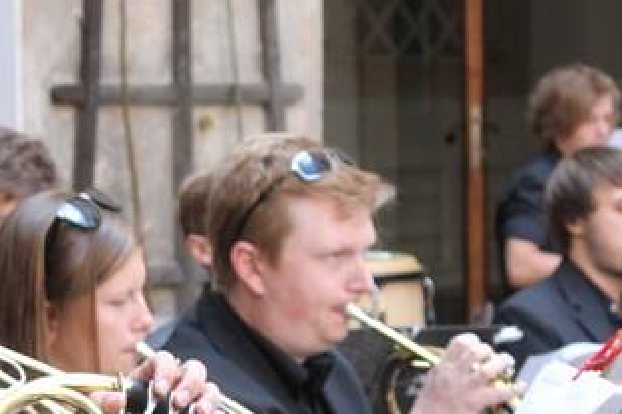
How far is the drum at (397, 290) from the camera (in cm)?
661.3
